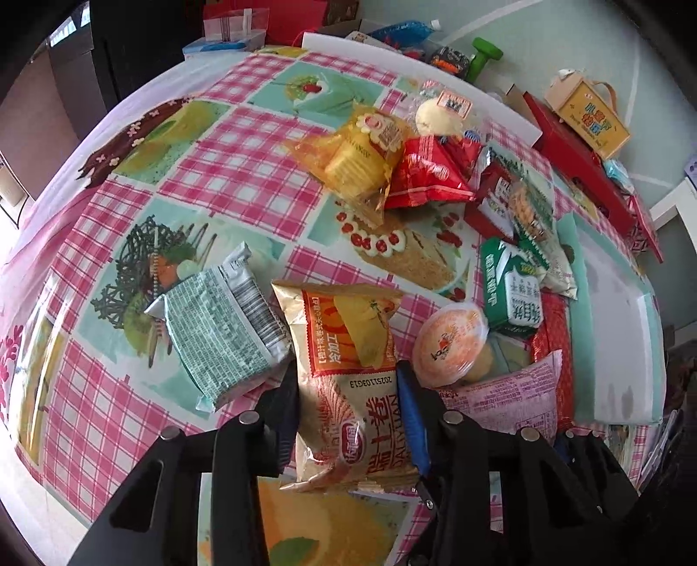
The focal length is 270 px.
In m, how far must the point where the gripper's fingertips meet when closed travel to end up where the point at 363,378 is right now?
0.029

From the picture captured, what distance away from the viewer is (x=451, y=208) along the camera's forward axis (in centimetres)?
20.4

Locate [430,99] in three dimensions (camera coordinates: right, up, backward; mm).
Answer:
(79, 190, -194)

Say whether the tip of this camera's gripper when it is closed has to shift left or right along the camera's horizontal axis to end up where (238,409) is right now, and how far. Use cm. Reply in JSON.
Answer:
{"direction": "left", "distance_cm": 5.7}

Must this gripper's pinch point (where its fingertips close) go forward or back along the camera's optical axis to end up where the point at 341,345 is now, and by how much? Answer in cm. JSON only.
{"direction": "back", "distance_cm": 2.6}

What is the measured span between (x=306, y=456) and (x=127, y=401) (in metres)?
0.115

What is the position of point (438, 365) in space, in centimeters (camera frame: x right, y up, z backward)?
(4.7, -3.4, -12.9)

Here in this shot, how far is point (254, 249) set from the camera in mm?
156

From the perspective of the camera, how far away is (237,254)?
12.7 cm

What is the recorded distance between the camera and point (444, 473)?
2.41 inches

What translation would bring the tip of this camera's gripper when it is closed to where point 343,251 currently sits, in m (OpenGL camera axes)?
(-0.002, 0.065, -0.036)

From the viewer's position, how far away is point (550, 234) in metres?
0.176

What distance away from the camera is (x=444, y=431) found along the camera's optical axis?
74 millimetres

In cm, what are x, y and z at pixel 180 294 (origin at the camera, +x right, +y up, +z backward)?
(-8.2, 0.3, -11.3)

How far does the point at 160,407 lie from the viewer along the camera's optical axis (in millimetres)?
114

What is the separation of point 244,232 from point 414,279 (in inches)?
4.50

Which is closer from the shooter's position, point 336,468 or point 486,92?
point 336,468

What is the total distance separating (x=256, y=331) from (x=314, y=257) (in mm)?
64

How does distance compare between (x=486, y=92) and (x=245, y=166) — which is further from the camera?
(x=486, y=92)

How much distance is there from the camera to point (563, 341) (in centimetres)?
17.4

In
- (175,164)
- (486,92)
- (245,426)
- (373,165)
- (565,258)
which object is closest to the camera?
(245,426)

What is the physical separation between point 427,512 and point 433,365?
0.097 meters

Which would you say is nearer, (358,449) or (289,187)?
(358,449)

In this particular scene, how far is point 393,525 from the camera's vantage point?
11.4 cm

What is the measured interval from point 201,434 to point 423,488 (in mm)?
99

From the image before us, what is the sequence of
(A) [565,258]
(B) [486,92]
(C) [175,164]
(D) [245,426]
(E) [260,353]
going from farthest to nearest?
(B) [486,92]
(A) [565,258]
(C) [175,164]
(E) [260,353]
(D) [245,426]

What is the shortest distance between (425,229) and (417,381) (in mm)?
124
